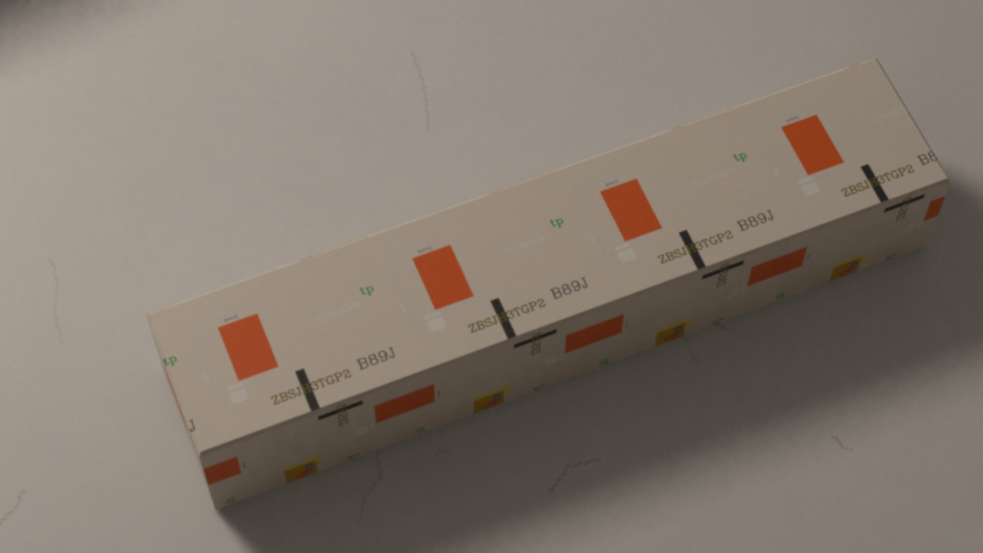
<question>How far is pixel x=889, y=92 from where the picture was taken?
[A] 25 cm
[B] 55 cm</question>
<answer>[B] 55 cm</answer>
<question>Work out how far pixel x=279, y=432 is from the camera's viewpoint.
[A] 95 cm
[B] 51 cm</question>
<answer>[B] 51 cm</answer>
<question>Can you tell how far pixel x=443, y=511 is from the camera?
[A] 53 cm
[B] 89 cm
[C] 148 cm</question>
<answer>[A] 53 cm</answer>
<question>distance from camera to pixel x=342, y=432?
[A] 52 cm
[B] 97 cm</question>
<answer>[A] 52 cm</answer>
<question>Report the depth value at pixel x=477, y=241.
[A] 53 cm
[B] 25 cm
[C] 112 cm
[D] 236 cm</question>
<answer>[A] 53 cm</answer>
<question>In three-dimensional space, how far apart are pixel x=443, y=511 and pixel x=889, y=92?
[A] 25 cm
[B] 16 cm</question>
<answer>[B] 16 cm</answer>
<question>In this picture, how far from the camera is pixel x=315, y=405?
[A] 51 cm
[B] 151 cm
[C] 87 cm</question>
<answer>[A] 51 cm</answer>
